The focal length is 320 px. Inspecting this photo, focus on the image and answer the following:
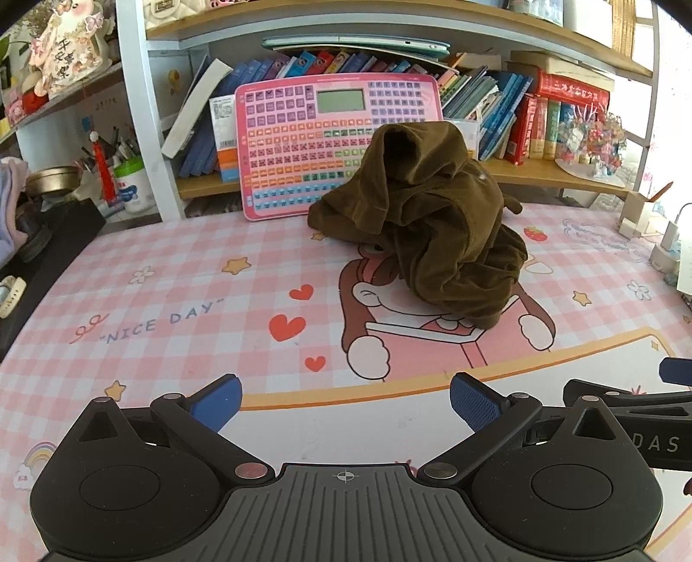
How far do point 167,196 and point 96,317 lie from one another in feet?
0.788

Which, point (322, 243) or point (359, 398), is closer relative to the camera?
point (359, 398)

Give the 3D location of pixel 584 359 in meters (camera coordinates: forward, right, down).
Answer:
(0.232, 0.216, 0.055)

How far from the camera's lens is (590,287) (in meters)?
0.303

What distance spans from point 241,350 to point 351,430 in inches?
4.66

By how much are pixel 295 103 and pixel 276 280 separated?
269 mm

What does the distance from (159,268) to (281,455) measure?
30.1 cm

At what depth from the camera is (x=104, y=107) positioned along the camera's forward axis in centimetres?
53.9

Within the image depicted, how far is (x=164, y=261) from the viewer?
0.381 meters

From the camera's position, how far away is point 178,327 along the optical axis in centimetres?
28.7

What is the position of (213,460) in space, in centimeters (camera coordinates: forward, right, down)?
(6.2, -3.0, 3.6)

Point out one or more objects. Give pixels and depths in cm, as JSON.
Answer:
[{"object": "crumpled brown garment", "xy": [437, 228], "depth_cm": 25.1}, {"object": "pink toy keyboard", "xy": [302, 143], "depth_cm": 41.7}, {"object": "pink checked desk mat", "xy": [181, 276], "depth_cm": 35.1}]

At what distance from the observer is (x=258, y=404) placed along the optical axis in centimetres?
22.3

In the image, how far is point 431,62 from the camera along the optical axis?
1.193ft

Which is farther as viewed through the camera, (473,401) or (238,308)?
(238,308)

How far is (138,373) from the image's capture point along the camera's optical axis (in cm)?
24.3

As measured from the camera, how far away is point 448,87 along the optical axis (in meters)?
0.439

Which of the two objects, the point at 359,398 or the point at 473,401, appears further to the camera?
the point at 359,398
